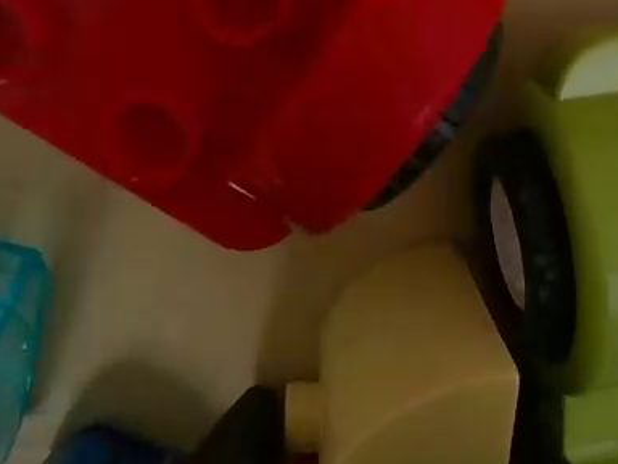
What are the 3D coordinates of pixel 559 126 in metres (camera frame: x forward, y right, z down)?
(0.064, 0.026, -0.011)

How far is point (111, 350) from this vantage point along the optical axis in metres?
0.10

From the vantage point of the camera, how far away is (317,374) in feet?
0.33

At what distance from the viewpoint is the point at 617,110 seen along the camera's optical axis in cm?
6.3

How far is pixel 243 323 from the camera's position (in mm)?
96

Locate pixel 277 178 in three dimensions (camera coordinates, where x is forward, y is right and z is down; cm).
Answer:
(5.8, -0.3, -0.5)

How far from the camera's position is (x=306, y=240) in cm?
9.1

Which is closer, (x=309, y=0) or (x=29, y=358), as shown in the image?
(x=309, y=0)

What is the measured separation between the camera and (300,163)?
0.06 m

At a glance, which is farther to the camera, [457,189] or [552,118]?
[457,189]

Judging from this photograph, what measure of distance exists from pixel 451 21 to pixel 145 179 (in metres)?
0.03

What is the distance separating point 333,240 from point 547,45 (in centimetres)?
4.0

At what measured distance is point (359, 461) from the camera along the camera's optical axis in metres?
0.07

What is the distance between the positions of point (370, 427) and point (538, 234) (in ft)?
0.09

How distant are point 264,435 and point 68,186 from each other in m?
0.04

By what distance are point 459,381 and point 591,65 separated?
0.118 feet

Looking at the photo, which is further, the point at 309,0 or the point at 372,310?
the point at 372,310

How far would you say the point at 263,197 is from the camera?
0.06m

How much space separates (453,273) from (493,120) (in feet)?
0.07

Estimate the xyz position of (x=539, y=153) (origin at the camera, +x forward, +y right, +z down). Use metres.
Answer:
(0.067, 0.026, -0.009)

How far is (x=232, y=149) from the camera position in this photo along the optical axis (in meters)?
0.06
